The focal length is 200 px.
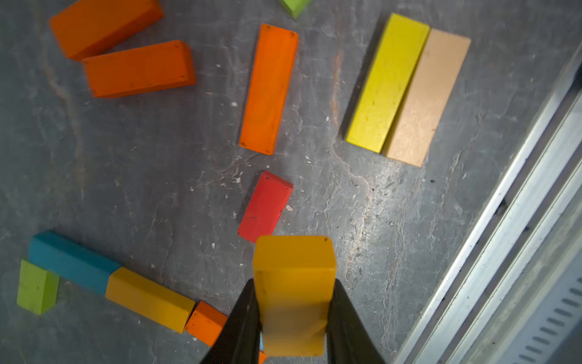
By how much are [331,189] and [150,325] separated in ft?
0.837

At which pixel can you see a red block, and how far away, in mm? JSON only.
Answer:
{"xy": [264, 206], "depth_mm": 177}

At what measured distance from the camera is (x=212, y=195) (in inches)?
7.68

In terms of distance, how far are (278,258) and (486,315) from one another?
0.809 feet

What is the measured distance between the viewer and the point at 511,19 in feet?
0.483

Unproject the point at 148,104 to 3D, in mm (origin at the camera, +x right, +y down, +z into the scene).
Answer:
(-131, -61, 183)

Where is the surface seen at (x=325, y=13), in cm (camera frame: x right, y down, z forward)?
(2.4, -11.8, 15.7)

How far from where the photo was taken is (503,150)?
16.5 cm

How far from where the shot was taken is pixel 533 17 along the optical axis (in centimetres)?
14.6

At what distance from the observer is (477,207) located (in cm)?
17.6

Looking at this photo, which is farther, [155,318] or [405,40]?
[155,318]

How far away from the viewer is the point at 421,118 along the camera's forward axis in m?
0.152

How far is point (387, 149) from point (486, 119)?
83 mm

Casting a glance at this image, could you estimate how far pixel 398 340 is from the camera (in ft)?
0.685

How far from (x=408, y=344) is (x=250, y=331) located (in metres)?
0.220

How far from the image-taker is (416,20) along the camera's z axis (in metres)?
0.152

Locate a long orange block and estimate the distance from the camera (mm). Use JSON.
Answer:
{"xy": [267, 88], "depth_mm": 159}

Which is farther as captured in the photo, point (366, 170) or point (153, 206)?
point (153, 206)

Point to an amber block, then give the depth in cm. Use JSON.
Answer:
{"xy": [294, 261], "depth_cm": 7.2}

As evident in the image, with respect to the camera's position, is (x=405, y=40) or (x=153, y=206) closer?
(x=405, y=40)
